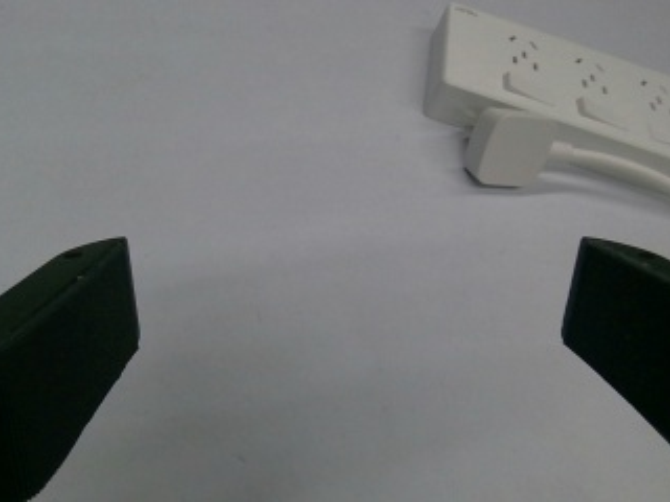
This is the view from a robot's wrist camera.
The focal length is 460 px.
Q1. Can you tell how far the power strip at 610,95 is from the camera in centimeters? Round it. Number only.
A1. 27

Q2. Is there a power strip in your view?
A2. Yes, there is.

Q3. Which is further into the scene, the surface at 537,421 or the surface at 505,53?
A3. surface at 505,53

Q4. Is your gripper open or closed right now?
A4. My gripper is open, with a wide gap between its two dark fingers.

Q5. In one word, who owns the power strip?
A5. I can't tell who owns it from a photo.

